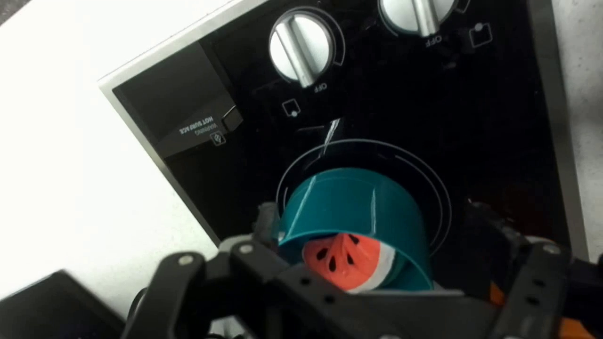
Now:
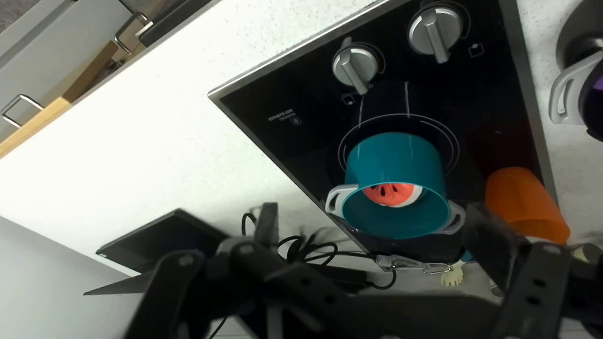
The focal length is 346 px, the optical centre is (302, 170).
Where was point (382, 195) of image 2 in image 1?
[331, 269]
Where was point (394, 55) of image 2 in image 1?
[358, 36]
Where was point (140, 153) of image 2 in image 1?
[10, 173]
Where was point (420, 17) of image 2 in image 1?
out of view
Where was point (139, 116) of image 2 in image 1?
[9, 111]
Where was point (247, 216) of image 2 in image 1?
hidden
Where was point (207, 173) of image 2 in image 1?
[99, 216]
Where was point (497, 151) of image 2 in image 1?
[510, 223]
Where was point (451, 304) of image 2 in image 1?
on the gripper
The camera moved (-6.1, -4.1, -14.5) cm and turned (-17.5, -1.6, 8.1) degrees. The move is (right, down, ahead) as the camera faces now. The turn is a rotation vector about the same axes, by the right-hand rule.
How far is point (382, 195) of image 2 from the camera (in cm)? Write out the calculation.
Same point in image 1: (331, 269)
Lens distortion: small
Without the rotation = (331, 269) rotated by (17.5, 1.6, -8.1) degrees = (345, 156)
Shift in y = 156 - 195 = -39 px
Pixels from centre = 156 - 170 = -14 px
Depth = (focal length * move down - pixels from centre * move ahead) / shift = (346 * (-4.1) - (-14) * (-14.5)) / (-39) = (-1418.6 - 203) / (-39) = -1621.6 / (-39) = 41.6 cm
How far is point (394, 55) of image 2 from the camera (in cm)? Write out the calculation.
Same point in image 1: (358, 36)
Lens distortion: small
Without the rotation = (358, 36) rotated by (17.5, 1.6, -8.1) degrees = (348, -117)
Shift in y = -117 - 55 = -172 px
Pixels from centre = -117 - 170 = -287 px
Depth = (focal length * move down - pixels from centre * move ahead) / shift = (346 * (-4.1) - (-287) * (-14.5)) / (-172) = (-1418.6 - 4161.5) / (-172) = -5580.1 / (-172) = 32.4 cm
